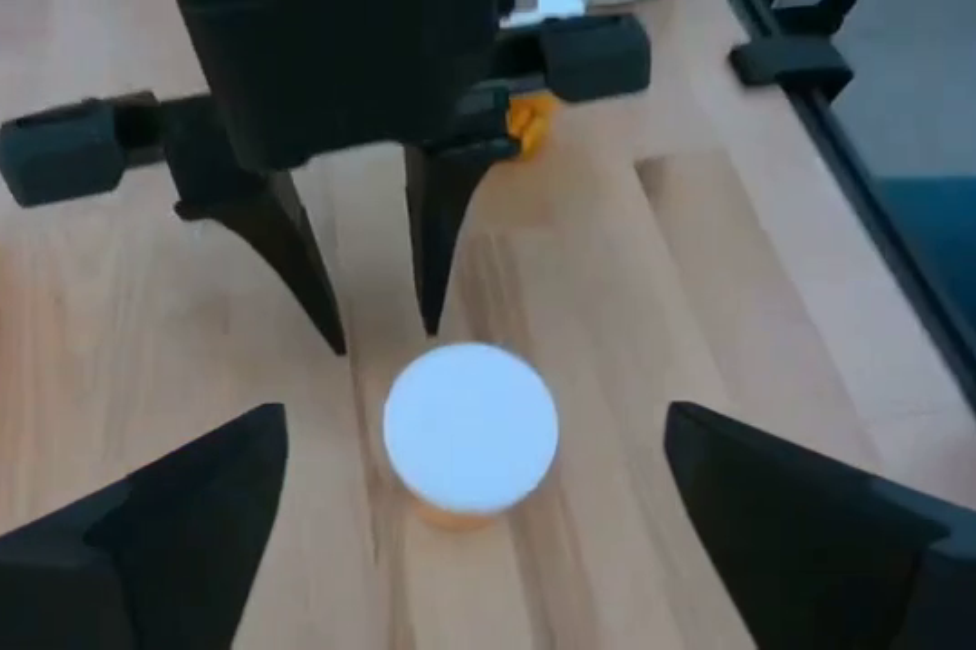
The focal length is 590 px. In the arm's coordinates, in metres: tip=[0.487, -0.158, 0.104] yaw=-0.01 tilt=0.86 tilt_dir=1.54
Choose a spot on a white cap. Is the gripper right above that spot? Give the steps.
White cap: at (468, 417)
Spot straight below the gripper: (466, 480)
Gap right in the image ≈ 0.001 m
Gap up in the image ≈ 0.016 m
Image right, in the arm's axes = (cos(yaw), sin(yaw)) = (cos(-0.01), sin(-0.01)) = (1.000, -0.010)
Image up, in the arm's axes = (-sin(yaw), cos(yaw)) = (0.010, 1.000)
Move = gap right × image right + gap up × image up = 0.001 × (1.000, -0.010) + 0.016 × (0.010, 1.000) = (0.001, 0.016) m
New position = tip + move = (0.487, -0.158) + (0.001, 0.016) = (0.488, -0.142) m
Length of the move = √(0.001² + 0.016²) = 0.016 m
Lined up (within 0.02 m)? 0.016 < 0.02, so yes
